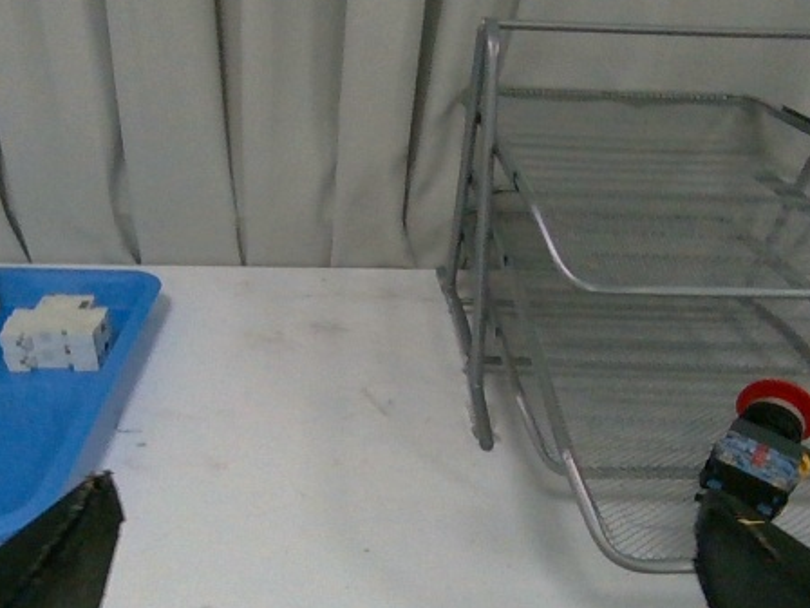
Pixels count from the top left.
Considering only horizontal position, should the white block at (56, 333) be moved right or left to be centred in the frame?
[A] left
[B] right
[B]
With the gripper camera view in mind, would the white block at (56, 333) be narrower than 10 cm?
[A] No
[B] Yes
[B]
